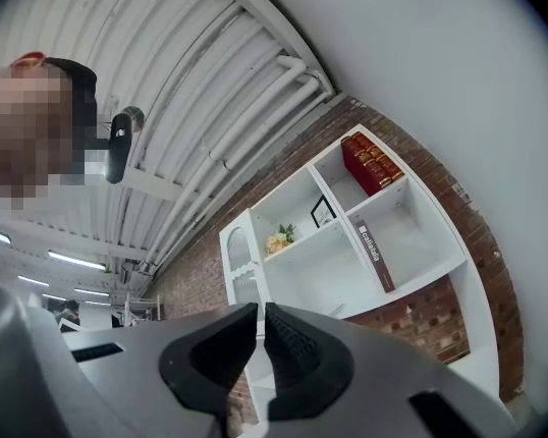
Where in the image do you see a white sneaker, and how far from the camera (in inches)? I don't see any white sneaker in this image.
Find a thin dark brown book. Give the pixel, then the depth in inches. (375, 258), 17 inches
